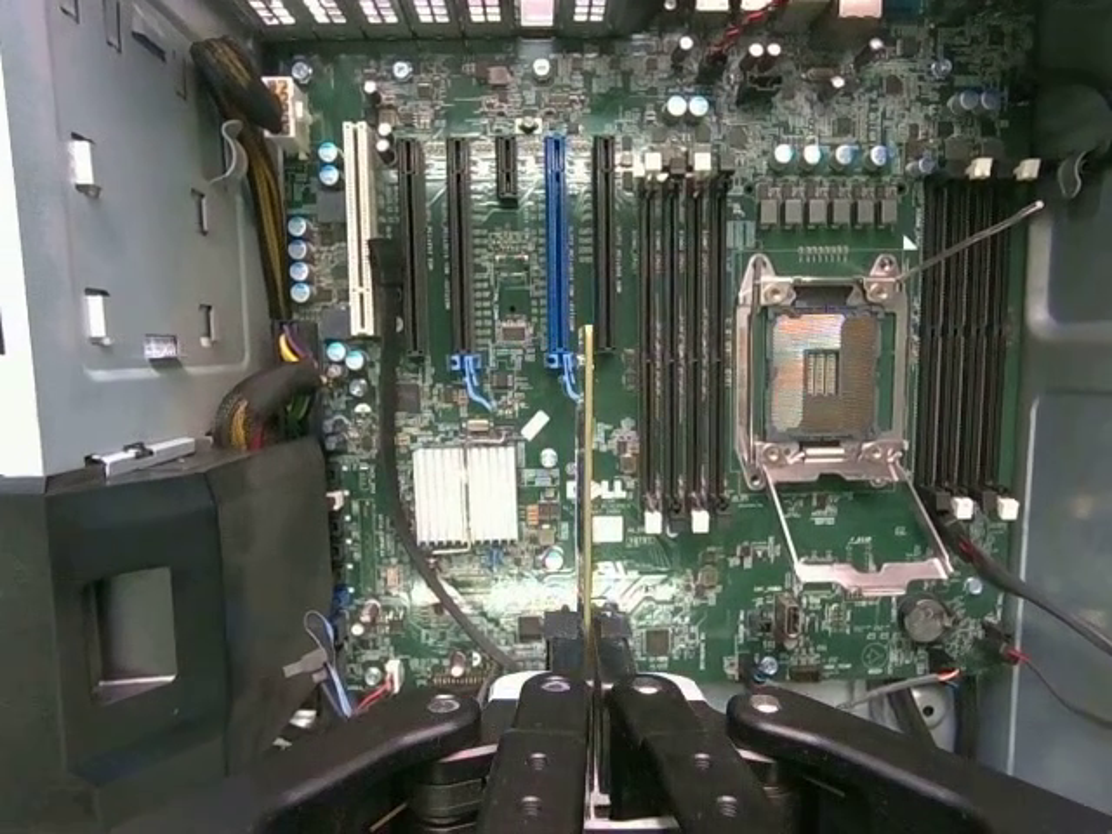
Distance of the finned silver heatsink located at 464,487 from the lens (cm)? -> 29.9
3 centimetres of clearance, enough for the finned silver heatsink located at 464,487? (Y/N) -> N
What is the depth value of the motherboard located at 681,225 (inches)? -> 11.6
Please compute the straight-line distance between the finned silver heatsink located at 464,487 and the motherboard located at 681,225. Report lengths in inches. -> 5.8
